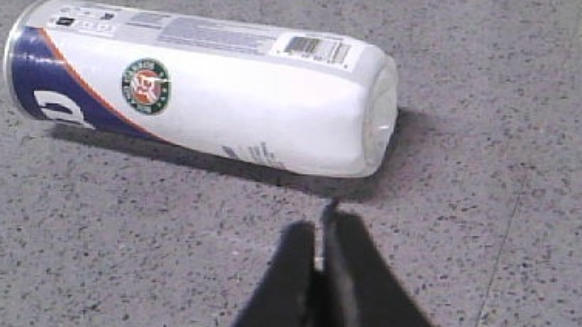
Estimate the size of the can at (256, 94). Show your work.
Real span ≈ 21.4 cm
Edges: (4, 62), (396, 113)
Span in the image = √((396 − 4)² + (113 − 62)²) = 395 px
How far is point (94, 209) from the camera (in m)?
0.401
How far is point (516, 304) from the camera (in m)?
0.327
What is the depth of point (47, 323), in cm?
34.6
